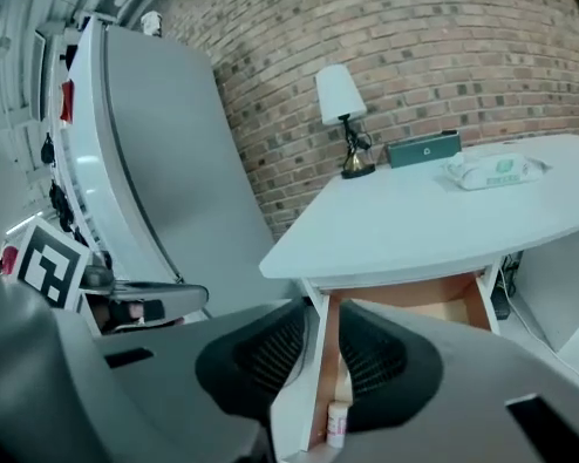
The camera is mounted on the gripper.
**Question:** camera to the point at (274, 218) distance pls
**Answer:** Looks like 1004 mm.

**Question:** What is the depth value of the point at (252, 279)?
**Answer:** Estimated at 801 mm.

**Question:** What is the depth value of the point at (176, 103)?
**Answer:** 512 mm.

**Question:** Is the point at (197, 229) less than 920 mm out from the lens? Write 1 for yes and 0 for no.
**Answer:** 1

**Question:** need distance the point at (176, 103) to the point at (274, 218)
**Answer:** I get 716 mm.

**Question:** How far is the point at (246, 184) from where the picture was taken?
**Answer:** It's 847 mm away.

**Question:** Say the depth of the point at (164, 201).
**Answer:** About 497 mm from the camera.

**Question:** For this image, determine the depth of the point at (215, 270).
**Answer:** Depth: 635 mm.

